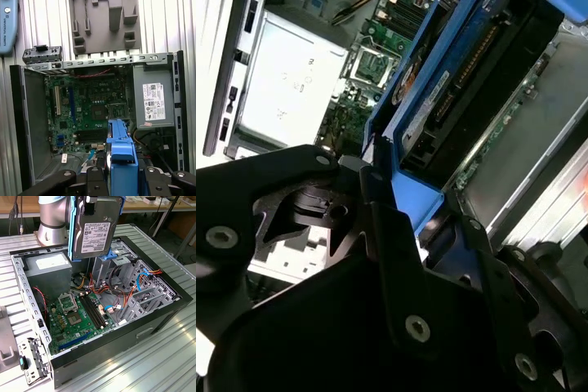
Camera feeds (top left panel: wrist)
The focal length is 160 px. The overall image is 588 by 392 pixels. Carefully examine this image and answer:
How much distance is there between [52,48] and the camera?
1.269 feet

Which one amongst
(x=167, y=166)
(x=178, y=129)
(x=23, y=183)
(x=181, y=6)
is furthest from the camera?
(x=181, y=6)

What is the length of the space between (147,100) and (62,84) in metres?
0.270

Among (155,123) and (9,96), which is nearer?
(155,123)

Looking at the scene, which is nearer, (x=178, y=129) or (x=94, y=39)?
(x=178, y=129)

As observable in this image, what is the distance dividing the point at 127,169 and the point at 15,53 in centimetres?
53.4

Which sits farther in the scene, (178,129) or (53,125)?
(53,125)

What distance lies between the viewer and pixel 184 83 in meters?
0.316

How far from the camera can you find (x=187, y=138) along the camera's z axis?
1.046ft

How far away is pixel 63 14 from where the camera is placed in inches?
20.06

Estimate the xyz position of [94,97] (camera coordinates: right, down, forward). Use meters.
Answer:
(-0.009, -0.002, 0.488)

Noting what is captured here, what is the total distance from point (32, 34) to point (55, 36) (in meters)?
0.075

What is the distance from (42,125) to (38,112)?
0.165 feet

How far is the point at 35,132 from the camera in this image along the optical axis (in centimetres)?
39.9

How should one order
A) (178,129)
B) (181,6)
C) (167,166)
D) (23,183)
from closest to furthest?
1. (178,129)
2. (23,183)
3. (167,166)
4. (181,6)

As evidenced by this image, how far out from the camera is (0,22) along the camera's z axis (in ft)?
1.617

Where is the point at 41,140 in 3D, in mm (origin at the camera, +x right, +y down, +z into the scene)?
(-153, 116, 444)

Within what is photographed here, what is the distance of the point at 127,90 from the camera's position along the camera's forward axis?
18.92 inches

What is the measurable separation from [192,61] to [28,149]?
50.8 cm

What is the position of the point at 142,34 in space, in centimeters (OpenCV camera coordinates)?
(13.6, -19.5, 48.9)

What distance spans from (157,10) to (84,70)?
326 millimetres

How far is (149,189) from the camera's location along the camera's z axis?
8.7 centimetres

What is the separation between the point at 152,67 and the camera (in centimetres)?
33.3
